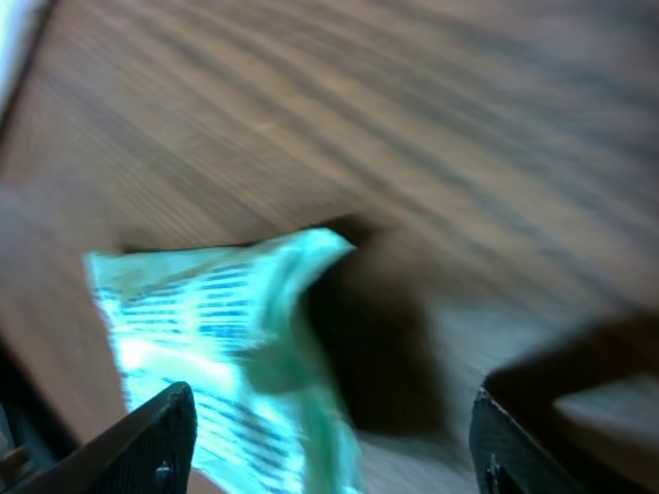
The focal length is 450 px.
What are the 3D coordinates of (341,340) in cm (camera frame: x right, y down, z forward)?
(0.3, 2.4, 11.4)

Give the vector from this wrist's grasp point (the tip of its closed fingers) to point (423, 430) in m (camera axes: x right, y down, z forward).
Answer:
(0.022, 0.010, 0.012)

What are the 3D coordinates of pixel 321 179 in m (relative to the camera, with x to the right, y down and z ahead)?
(-0.002, -0.015, 0.101)

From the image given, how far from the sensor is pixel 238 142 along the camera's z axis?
0.12 meters

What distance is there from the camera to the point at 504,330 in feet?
0.28

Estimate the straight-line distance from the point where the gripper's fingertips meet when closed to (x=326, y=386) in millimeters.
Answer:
11

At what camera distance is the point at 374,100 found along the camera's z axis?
86 millimetres

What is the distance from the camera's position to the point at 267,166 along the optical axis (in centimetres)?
11.1

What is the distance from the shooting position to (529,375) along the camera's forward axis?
84mm

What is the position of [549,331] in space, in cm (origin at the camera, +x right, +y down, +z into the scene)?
(3.9, 1.5, 7.9)

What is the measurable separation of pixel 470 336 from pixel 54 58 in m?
0.17

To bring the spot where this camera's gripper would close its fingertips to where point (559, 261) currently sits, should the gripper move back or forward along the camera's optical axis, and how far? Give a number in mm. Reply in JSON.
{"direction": "back", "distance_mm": 21}

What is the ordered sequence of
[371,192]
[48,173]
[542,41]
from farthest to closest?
[48,173]
[371,192]
[542,41]

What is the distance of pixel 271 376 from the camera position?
10.0 cm

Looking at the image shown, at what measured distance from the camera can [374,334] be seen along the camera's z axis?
106mm

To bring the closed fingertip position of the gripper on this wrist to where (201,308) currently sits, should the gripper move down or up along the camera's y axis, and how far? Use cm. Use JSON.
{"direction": "up", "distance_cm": 2.0}

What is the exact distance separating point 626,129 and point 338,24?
0.05 metres

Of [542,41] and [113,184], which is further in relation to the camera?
[113,184]

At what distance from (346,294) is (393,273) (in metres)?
0.02

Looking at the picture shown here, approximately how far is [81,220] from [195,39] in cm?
11.9

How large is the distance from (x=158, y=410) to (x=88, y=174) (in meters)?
0.13

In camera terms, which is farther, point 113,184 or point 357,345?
point 113,184

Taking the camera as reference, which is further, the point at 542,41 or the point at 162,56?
the point at 162,56

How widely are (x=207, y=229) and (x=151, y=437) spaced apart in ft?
0.24

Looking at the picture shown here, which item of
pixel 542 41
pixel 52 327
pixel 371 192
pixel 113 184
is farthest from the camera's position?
pixel 52 327

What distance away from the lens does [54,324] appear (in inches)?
10.85

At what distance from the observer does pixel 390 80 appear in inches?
3.26
